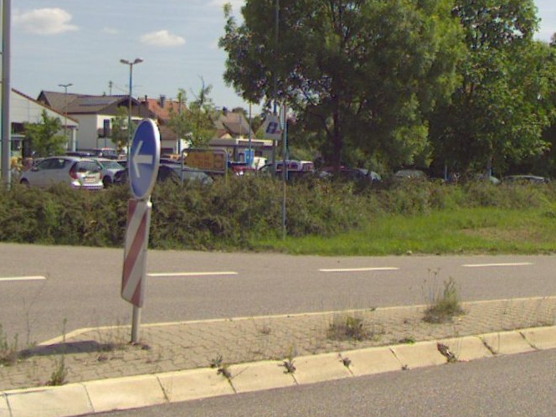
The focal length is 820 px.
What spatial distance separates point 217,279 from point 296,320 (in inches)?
156

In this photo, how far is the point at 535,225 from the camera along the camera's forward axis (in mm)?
21713

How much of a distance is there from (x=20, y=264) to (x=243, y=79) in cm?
1220

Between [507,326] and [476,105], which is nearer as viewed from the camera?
[507,326]

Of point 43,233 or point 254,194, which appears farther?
point 254,194

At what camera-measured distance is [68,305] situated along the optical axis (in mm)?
8691

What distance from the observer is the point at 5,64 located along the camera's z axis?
1838 centimetres

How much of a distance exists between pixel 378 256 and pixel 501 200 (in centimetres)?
1308

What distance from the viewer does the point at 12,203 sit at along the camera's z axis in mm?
16345

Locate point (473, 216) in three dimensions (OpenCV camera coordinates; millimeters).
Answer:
(5087, 199, 21768)

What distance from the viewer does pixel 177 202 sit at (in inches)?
658

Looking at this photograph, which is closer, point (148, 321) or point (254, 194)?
point (148, 321)

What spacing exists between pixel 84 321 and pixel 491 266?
8.26 metres

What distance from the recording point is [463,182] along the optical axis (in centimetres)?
2742

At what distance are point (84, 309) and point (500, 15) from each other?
25.8 meters

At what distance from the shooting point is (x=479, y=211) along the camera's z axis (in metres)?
22.1

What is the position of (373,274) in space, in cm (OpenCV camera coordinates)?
(137, 92, 1210)

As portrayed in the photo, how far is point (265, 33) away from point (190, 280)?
12081mm

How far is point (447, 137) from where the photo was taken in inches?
1295

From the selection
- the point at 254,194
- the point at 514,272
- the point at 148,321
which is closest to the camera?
the point at 148,321

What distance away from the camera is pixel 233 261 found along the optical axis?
13337mm

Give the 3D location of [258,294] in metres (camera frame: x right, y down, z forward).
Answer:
(-0.24, 0.98, 9.83)

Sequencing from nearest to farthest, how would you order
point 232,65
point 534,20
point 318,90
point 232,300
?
point 232,300, point 232,65, point 318,90, point 534,20
